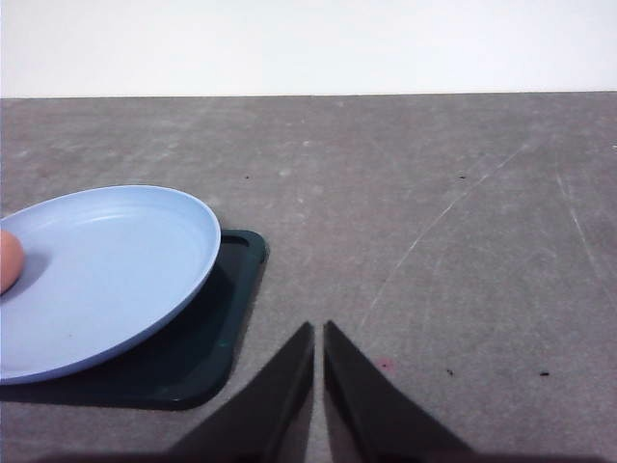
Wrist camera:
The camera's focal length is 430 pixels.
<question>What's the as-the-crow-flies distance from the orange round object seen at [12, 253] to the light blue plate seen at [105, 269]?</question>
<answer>Roughly 2.4 inches.</answer>
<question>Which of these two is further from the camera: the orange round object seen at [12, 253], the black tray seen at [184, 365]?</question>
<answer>The orange round object.</answer>
